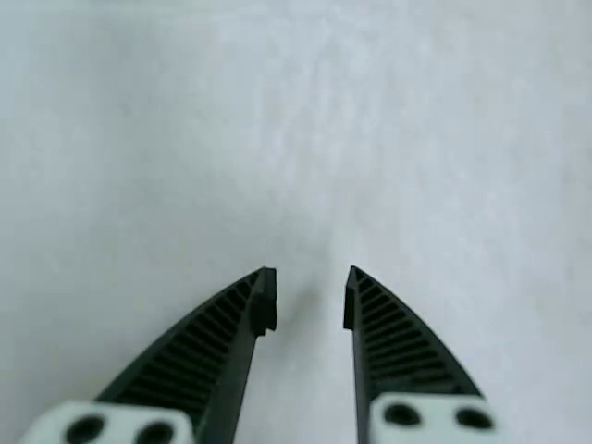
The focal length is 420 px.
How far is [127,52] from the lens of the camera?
6.53 inches

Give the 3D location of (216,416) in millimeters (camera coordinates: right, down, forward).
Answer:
(-15, 37, 80)

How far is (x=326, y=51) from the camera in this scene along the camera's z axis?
0.496 feet

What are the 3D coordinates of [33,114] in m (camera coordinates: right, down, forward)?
(-0.107, -0.044, 0.171)

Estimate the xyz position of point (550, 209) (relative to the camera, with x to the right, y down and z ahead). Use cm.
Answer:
(8.1, -0.4, 13.4)

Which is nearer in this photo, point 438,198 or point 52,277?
point 438,198

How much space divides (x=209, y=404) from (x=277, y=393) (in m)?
0.071

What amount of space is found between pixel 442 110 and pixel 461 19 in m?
0.032

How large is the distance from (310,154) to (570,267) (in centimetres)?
9.1

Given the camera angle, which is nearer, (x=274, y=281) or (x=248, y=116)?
(x=274, y=281)

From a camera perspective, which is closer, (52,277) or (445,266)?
(445,266)

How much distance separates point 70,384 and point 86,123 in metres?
0.101

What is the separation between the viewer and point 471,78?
14.1 cm

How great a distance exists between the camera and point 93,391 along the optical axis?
0.516ft

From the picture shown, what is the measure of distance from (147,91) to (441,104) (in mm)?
110

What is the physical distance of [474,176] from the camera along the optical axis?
0.454 ft

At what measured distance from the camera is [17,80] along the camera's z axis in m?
0.174

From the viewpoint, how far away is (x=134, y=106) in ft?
0.536

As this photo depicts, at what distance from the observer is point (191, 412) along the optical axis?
0.078 m

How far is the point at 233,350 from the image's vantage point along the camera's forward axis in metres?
0.095

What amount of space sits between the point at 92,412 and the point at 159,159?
10.6 cm
